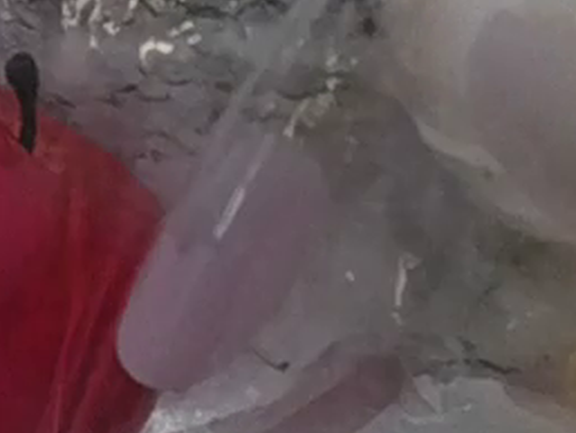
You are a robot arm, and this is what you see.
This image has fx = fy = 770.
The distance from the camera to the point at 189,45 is 146 millimetres.
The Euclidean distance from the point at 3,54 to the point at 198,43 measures 44 millimetres.
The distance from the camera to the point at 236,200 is 140 millimetres.
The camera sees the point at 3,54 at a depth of 154 millimetres.
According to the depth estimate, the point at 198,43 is 145 millimetres from the camera.
